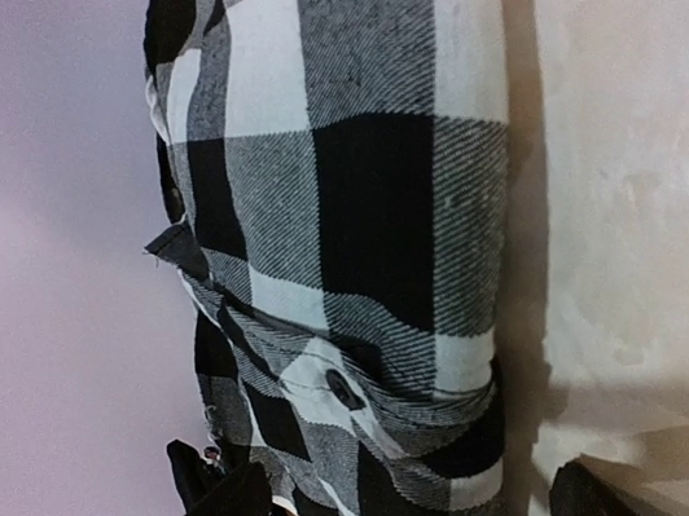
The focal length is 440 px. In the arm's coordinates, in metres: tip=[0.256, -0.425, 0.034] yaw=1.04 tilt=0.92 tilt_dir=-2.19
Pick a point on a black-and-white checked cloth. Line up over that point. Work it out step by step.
Black-and-white checked cloth: at (327, 93)
Going straight down, the gripper lands at: (431, 478)
Error right in the image ≈ -0.037 m
Error up in the image ≈ 0.084 m
Image right, in the arm's axes = (cos(yaw), sin(yaw)) = (cos(1.04), sin(1.04)) = (0.506, 0.862)
Image up, in the arm's axes = (-sin(yaw), cos(yaw)) = (-0.862, 0.506)
Move = error right × image right + error up × image up = -0.037 × (0.506, 0.862) + 0.084 × (-0.862, 0.506) = (-0.091, 0.011) m
Target = tip + move = (0.256, -0.425) + (-0.091, 0.011) = (0.165, -0.414) m
Distance to move = √((-0.091)² + 0.011²) = 0.092 m
Lined up already (within 0.02 m)? 0.092 ≥ 0.02, so no
